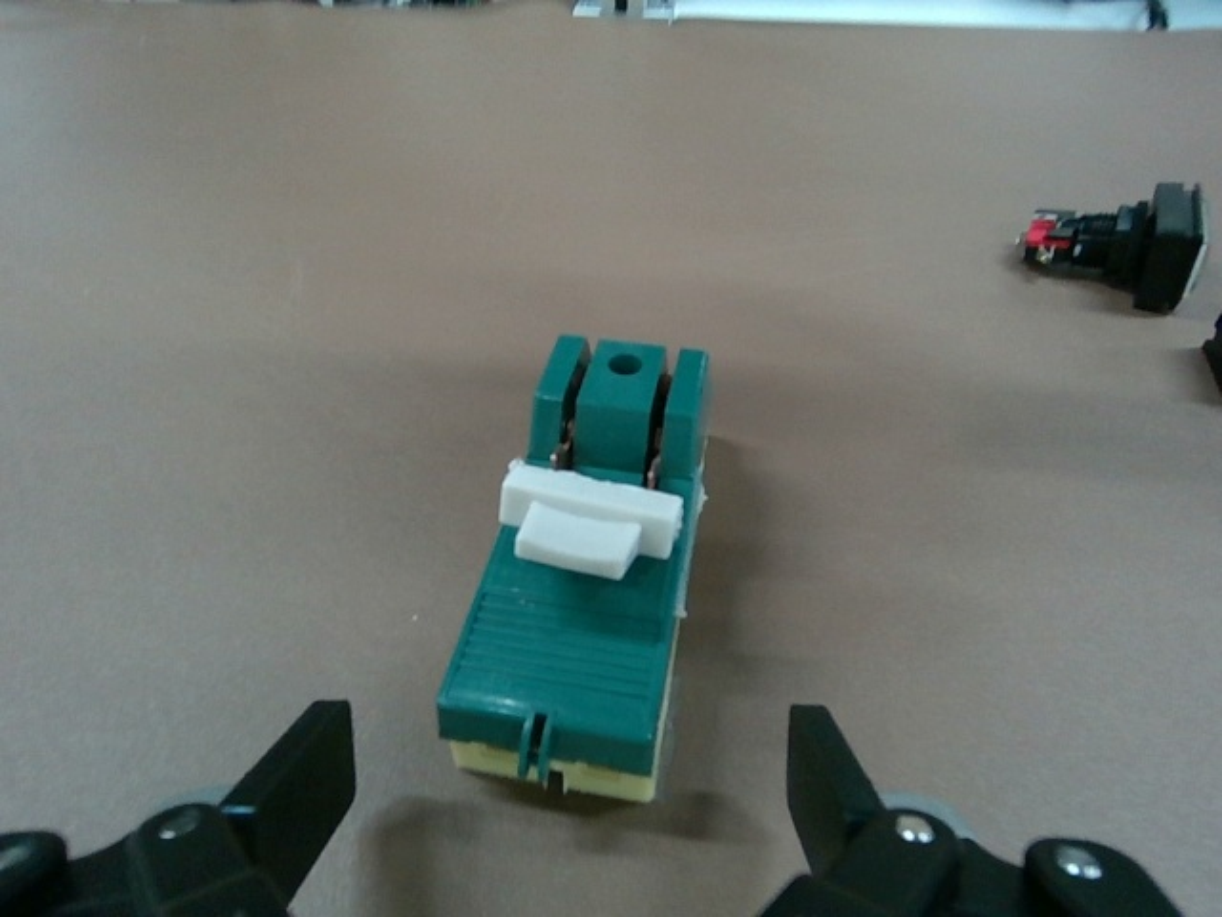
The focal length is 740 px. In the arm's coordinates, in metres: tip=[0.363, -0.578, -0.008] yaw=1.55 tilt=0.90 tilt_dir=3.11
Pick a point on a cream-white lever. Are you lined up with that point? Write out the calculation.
Cream-white lever: pixel (587, 522)
Where the gripper would land if lowered straight down: (570, 746)
Error right in the picture ≈ 0.004 m
Error up in the picture ≈ 0.027 m
Picture right, in the arm's axes = (cos(yaw), sin(yaw)) = (cos(1.55), sin(1.55)) = (0.021, 1.000)
Picture up, in the arm's axes = (-sin(yaw), cos(yaw)) = (-1.000, 0.021)
Move = error right × picture right + error up × picture up = 0.004 × (0.021, 1.000) + 0.027 × (-1.000, 0.021) = (-0.027, 0.005) m
New position = tip + move = (0.363, -0.578) + (-0.027, 0.005) = (0.336, -0.573) m
Distance to move = √((-0.027)² + 0.005²) = 0.027 m
Lined up (within 0.02 m)? 0.027 ≥ 0.02, so no
